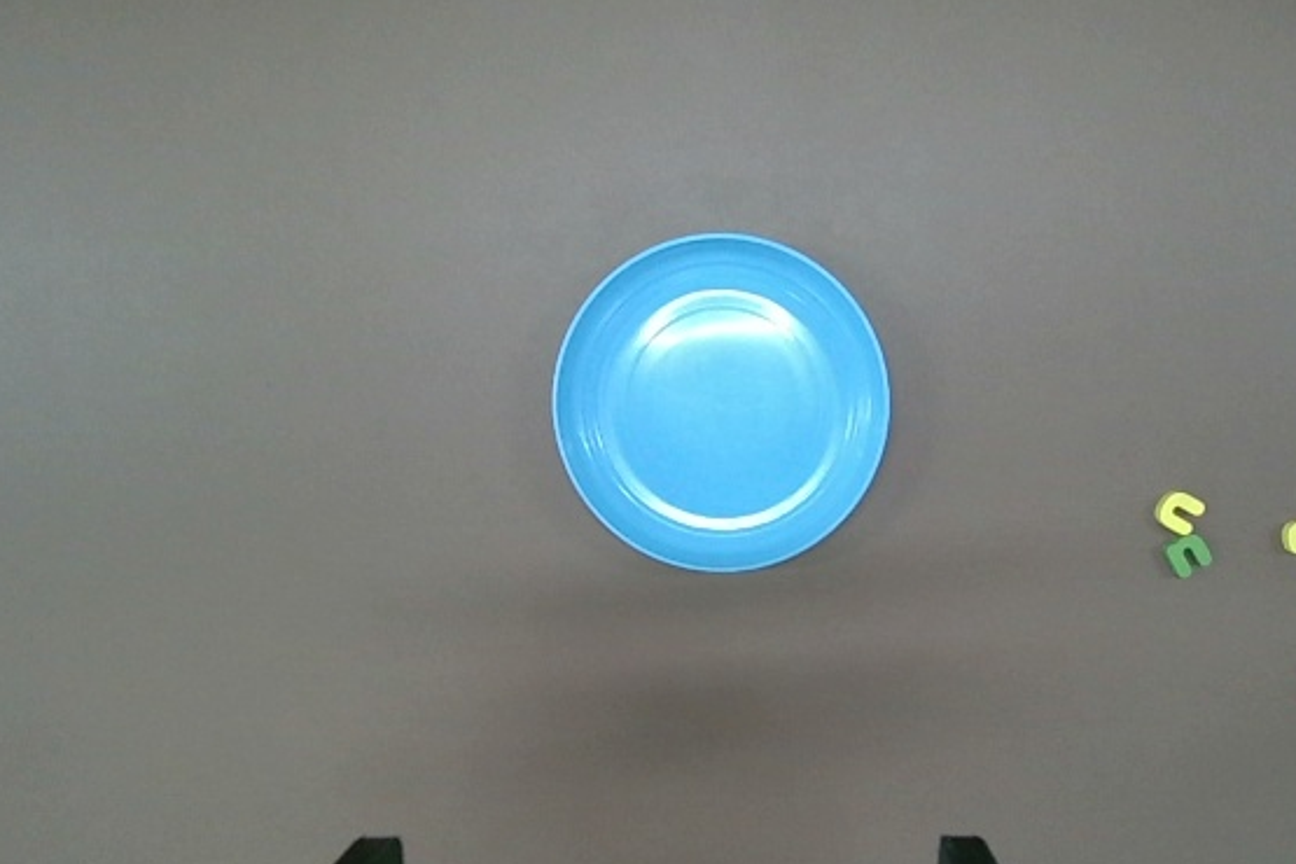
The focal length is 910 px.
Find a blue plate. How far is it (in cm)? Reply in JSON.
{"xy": [720, 400], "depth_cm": 54.7}
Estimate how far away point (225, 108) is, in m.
0.53
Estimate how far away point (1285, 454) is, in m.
0.56
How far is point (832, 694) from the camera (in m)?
0.58
